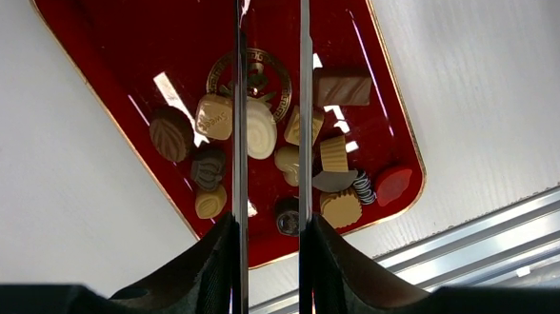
- Can you tell me the distance from the gripper's fingers to the red tray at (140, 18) (centimetres)? Just the number.
= 15.6
- Can you tell me the distance from the gripper's fingers to the tan chocolate at (214, 111) (centimetres)? Just the number.
= 11.2
